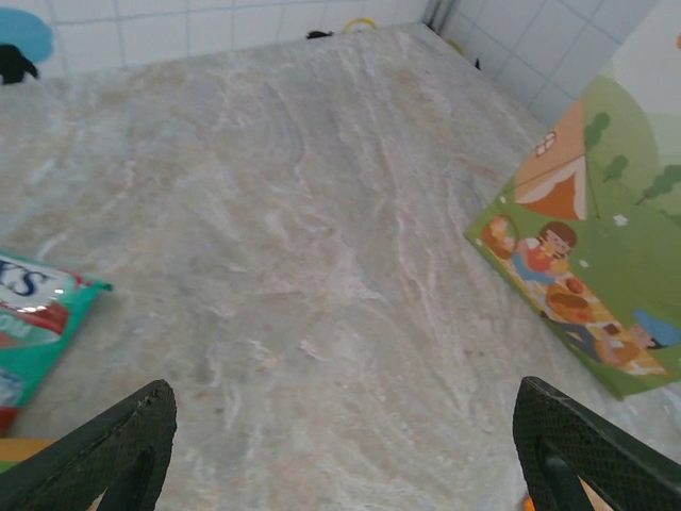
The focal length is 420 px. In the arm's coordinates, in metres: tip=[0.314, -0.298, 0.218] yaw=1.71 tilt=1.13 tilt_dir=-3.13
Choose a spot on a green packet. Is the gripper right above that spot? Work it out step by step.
Green packet: at (46, 300)
Going straight down, the gripper lands at: (256, 502)
Offset right in the picture ≈ -0.154 m
Offset up in the picture ≈ 0.110 m
Picture right, in the arm's axes = (cos(yaw), sin(yaw)) = (cos(1.71), sin(1.71)) = (-0.139, 0.990)
Picture up, in the arm's axes = (-sin(yaw), cos(yaw)) = (-0.990, -0.139)
Move = offset right × picture right + offset up × picture up = -0.154 × (-0.139, 0.990) + 0.110 × (-0.990, -0.139) = (-0.087, -0.168) m
New position = tip + move = (0.314, -0.298) + (-0.087, -0.168) = (0.227, -0.466) m
Distance to move = √((-0.087)² + (-0.168)²) = 0.189 m
Lined up (within 0.02 m)? 0.189 ≥ 0.02, so no
